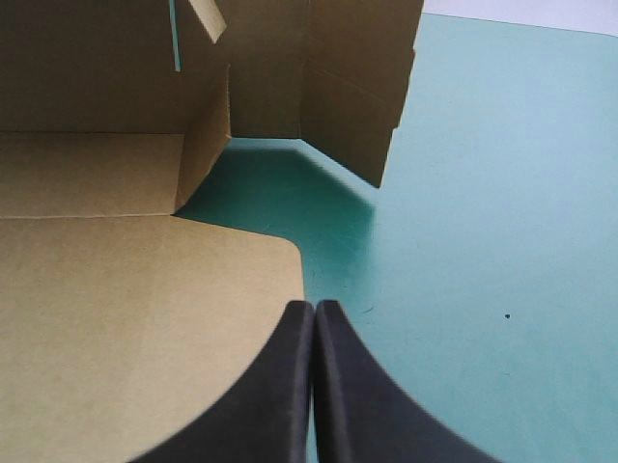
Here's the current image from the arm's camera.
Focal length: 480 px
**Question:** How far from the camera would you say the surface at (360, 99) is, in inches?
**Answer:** Around 13.9 in

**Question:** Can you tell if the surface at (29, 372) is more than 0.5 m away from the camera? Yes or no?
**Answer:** No

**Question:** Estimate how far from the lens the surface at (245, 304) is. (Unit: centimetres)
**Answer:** Around 30.9 cm

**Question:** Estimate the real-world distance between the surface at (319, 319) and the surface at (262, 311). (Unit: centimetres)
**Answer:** Around 20.8 cm

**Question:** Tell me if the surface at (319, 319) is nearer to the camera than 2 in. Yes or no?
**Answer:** No

